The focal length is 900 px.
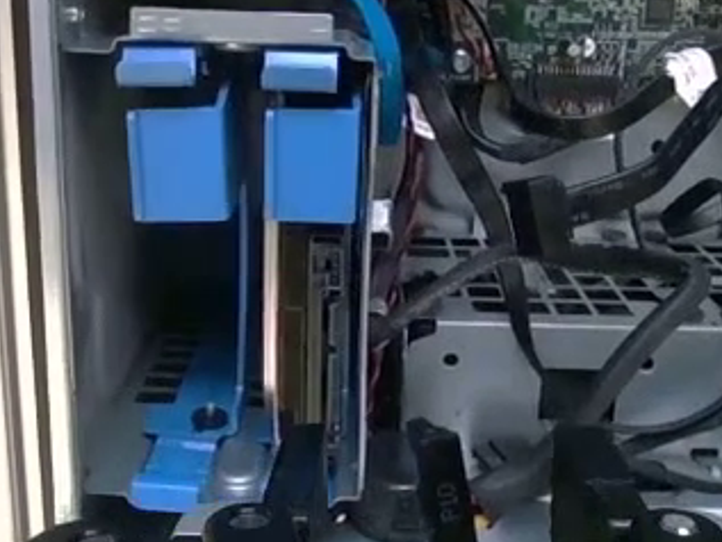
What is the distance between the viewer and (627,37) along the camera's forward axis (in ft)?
1.064

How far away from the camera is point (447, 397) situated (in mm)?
286

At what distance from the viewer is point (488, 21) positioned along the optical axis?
322mm

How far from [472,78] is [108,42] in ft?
0.529

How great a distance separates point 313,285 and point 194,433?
63 mm

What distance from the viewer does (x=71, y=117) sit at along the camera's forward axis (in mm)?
211

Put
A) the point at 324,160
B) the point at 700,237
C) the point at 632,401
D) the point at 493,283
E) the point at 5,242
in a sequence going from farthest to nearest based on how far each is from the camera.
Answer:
1. the point at 5,242
2. the point at 700,237
3. the point at 493,283
4. the point at 632,401
5. the point at 324,160

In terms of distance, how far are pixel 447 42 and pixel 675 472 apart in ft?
0.480

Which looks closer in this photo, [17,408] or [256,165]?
[256,165]

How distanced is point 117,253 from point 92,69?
2.32 inches

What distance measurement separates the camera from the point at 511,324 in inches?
10.92

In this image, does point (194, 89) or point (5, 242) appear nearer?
point (194, 89)

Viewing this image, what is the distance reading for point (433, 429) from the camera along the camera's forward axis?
0.278 metres

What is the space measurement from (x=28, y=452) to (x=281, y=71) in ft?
0.942

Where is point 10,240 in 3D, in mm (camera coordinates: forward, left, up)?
(375, 146, 13)

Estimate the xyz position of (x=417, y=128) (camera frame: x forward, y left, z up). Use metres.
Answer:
(0.289, -0.018, 0.046)

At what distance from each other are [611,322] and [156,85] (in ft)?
0.530

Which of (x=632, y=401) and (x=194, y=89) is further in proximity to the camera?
(x=632, y=401)

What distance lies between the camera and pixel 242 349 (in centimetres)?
26.0

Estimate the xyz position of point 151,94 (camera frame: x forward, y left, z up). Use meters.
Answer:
(0.204, 0.048, 0.041)

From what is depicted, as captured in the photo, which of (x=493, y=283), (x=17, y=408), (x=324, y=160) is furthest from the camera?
(x=17, y=408)

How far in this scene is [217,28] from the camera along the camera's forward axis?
0.192 meters

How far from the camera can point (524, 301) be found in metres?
0.271
